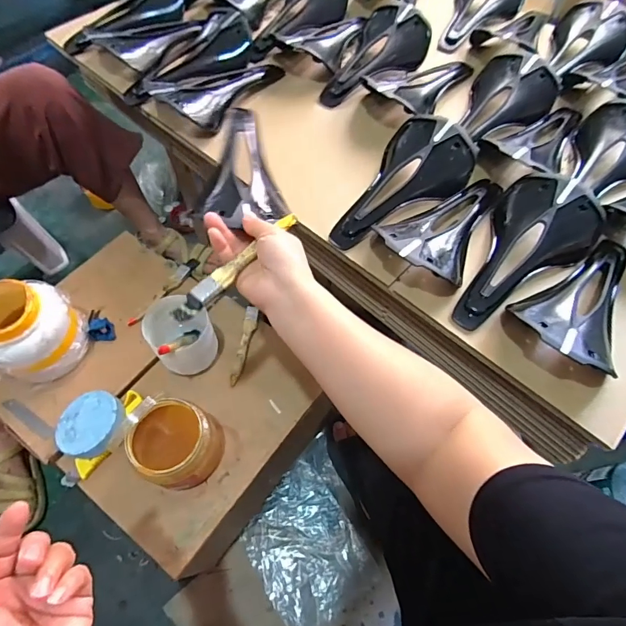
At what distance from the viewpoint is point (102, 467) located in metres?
0.58

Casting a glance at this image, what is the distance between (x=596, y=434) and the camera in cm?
42.1

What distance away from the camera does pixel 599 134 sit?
2.062 ft

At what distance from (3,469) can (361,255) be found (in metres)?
0.76

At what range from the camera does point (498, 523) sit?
0.24 meters

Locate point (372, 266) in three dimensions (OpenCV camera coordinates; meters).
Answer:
(0.078, -0.057, 0.530)

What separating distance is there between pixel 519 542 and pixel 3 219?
106.3 cm

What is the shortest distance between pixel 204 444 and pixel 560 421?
0.43 m

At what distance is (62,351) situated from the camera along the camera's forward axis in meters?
0.62

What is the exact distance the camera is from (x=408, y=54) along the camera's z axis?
72.1 cm

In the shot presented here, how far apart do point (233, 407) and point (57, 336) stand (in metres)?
0.28

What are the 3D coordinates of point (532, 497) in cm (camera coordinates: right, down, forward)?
(12.7, 10.8, 22.8)

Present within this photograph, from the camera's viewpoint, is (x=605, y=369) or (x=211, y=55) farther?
(x=211, y=55)

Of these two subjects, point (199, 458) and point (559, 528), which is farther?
point (199, 458)

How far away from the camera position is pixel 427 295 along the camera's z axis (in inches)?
20.17

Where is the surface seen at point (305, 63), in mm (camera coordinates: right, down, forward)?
(-11, -433, 753)

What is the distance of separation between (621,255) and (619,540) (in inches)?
18.37

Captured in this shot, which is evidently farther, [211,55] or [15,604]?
[211,55]

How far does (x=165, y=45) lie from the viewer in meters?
0.73

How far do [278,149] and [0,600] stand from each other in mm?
601

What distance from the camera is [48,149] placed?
0.73 meters

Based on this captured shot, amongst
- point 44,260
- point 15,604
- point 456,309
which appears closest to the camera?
point 15,604

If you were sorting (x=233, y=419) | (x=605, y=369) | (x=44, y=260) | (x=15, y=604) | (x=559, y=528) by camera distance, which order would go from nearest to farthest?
(x=559, y=528) → (x=15, y=604) → (x=605, y=369) → (x=233, y=419) → (x=44, y=260)
